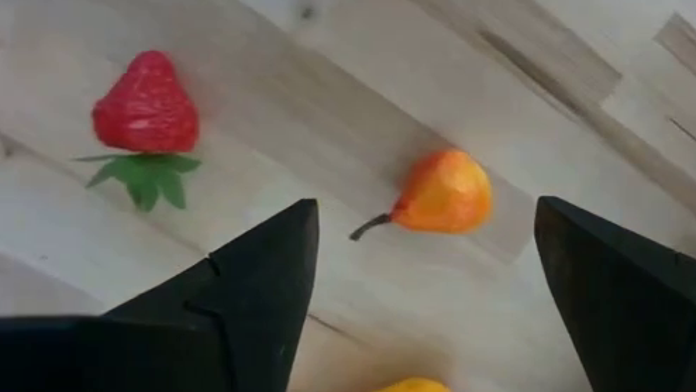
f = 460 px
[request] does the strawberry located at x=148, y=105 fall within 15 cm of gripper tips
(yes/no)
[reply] yes
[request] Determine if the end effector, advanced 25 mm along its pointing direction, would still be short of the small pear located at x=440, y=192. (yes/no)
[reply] yes
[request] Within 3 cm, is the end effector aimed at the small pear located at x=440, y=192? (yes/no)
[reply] yes
